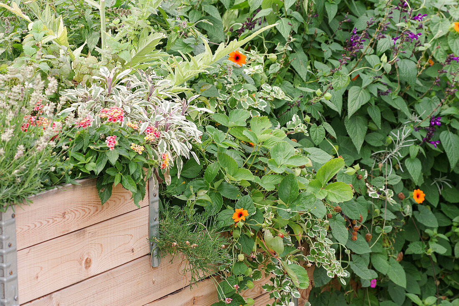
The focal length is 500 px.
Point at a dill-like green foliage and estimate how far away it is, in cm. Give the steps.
Position in the image: (192, 243)
Edge pixels: (162, 216), (218, 266)
Size in the image = √((218 − 162)² + (266 − 216)²) = 75 px
Actual size ≈ 15.5 cm
Depth = focal length × actual size ÷ size in the image = 500 × 15.5 ÷ 75 = 103.3 cm
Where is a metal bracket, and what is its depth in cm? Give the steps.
Position in the image: (154, 220)
Edge pixels: (154, 174), (155, 266)
Size in the image = √((155 − 154)² + (266 − 174)²) = 92 px
Actual size ≈ 19.0 cm
Depth = focal length × actual size ÷ size in the image = 500 × 19.0 ÷ 92 = 103.3 cm
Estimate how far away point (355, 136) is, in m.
1.535
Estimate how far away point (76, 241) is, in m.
0.907
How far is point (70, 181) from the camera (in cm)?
87.9
